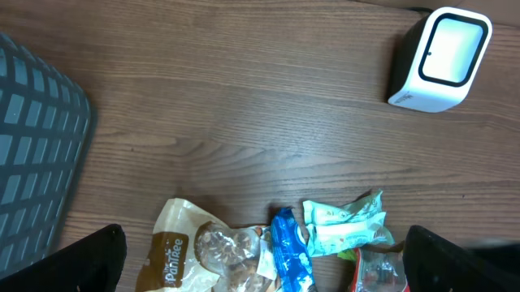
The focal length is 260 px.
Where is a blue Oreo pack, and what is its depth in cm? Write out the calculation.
Location: (293, 263)
Edges: (274, 257), (306, 247)
Span in the image = √((306 − 274)² + (257 − 247)²) = 34 px
Physical span ≈ 4.5 cm
Distance = focal length × physical span / span in the image = 260 × 4.5 / 34 = 34.4 cm
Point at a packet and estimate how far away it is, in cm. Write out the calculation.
Location: (206, 255)
Edges: (152, 245), (269, 245)
Span in the image = 269 − 152 = 117 px
Physical span ≈ 15.2 cm
Distance = focal length × physical span / span in the image = 260 × 15.2 / 117 = 33.8 cm
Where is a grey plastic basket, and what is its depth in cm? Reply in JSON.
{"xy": [45, 110], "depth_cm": 26.8}
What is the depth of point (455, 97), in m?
0.36
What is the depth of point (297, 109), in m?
0.41
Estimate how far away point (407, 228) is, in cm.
40.5
